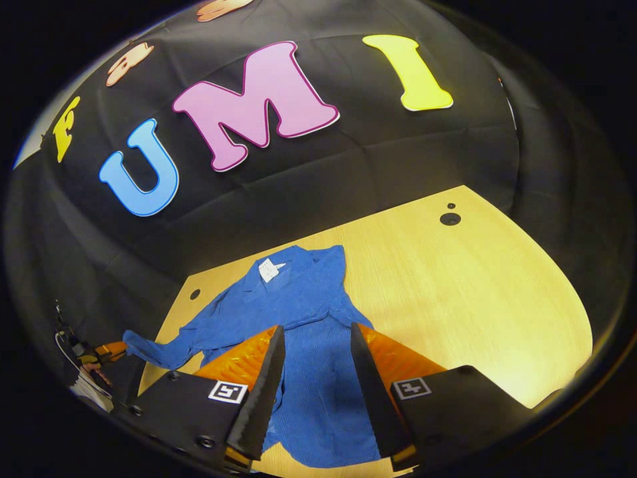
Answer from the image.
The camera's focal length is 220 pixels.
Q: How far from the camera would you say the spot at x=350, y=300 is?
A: About 40.5 cm
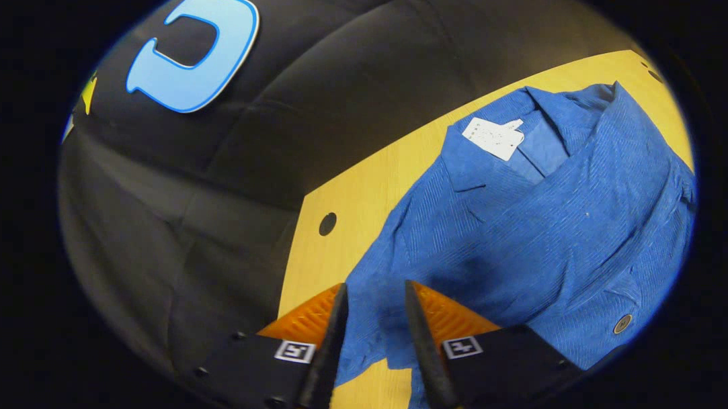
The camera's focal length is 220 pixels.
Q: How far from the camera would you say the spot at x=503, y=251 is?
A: About 18.4 cm
